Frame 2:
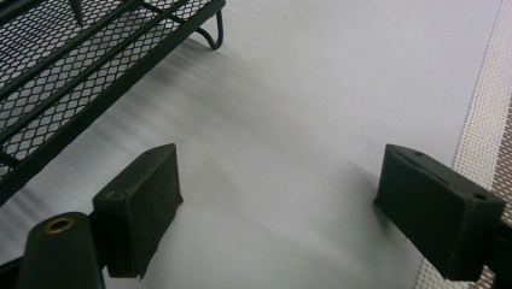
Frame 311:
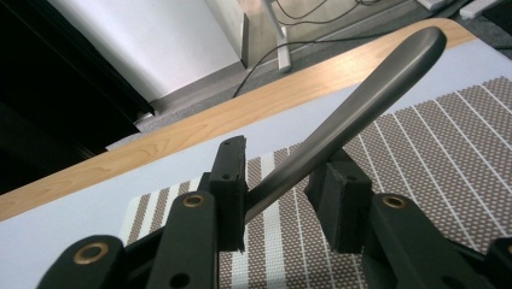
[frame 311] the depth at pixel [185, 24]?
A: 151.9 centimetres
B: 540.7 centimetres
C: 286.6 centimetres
A
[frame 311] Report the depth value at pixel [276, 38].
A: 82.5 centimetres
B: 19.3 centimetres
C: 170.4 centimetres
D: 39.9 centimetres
C
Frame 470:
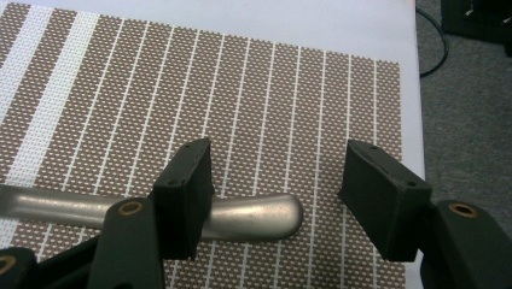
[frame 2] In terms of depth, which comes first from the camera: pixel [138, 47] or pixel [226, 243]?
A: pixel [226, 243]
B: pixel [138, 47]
A
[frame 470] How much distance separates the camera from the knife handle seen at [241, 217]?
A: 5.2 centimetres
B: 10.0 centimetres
B
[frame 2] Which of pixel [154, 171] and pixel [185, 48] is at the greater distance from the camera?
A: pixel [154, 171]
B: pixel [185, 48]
B
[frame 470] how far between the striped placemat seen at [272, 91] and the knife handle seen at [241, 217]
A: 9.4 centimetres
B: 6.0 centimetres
B
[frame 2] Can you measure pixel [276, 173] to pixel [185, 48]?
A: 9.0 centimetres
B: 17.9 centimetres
A
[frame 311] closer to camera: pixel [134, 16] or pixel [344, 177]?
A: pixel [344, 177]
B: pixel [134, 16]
A
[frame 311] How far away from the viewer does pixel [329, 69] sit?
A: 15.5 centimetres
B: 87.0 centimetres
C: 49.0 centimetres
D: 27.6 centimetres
D
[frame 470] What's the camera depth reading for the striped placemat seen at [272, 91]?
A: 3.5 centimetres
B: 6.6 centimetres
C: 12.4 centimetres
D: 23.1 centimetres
C
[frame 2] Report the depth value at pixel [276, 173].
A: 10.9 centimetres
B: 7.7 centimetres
A
